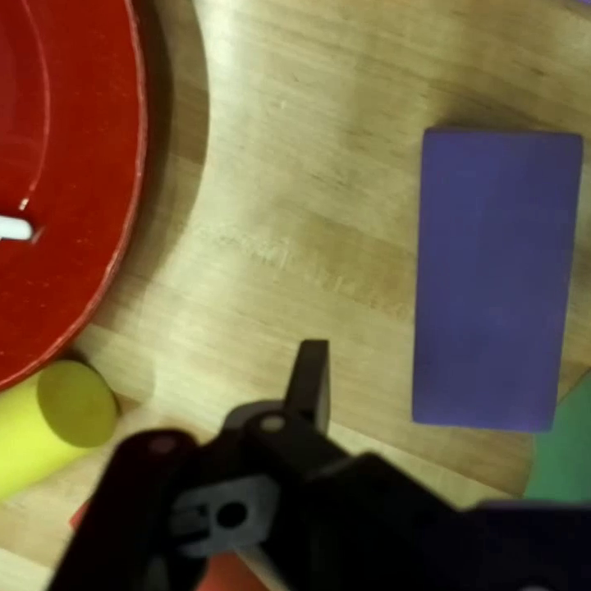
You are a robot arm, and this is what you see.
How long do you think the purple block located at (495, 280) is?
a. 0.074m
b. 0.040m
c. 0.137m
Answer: a
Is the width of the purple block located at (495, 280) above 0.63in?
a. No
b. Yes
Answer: b
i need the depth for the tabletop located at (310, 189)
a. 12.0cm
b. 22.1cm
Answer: b
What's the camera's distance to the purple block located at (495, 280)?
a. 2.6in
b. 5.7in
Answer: b
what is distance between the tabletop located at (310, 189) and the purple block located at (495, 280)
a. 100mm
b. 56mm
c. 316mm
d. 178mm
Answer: a
